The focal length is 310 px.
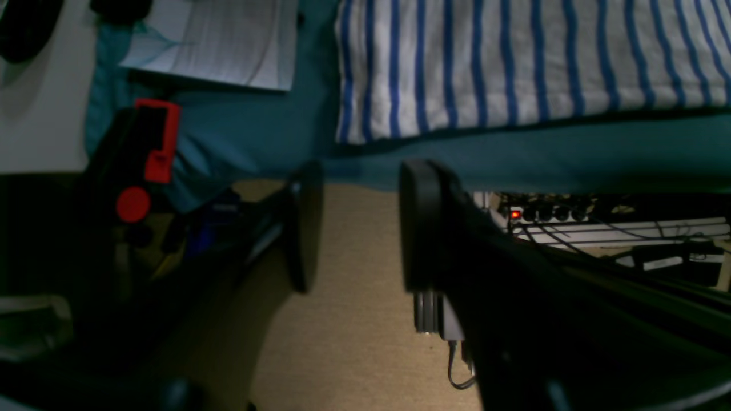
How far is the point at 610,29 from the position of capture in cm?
18.0

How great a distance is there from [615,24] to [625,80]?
0.112ft

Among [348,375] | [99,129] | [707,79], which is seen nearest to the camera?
[707,79]

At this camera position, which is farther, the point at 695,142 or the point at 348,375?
the point at 348,375

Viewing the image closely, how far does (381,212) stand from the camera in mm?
965

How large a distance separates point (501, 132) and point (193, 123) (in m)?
0.205

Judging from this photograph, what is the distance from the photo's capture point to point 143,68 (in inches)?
8.19

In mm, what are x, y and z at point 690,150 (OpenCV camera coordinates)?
(183, -33, 175)

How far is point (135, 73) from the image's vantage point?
0.699 ft

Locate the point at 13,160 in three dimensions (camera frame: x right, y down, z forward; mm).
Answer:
(-279, -38, 236)

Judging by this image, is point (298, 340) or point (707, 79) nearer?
point (707, 79)

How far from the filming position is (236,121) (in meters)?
0.212

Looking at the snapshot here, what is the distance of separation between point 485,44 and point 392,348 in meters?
0.929

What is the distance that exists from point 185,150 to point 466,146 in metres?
0.188

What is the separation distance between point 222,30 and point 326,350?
3.121 feet

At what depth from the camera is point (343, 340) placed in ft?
3.176

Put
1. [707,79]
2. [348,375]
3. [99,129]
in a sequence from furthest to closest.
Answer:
[348,375] → [99,129] → [707,79]

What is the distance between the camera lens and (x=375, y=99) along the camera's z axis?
18.7 cm

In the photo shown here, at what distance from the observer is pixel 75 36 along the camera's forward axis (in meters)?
0.231

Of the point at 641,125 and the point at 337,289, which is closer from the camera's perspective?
the point at 641,125

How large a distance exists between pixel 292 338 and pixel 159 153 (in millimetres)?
909

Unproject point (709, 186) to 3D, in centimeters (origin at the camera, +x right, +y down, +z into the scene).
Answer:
(20.9, -1.4, 18.8)

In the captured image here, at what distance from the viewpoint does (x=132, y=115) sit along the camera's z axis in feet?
0.636
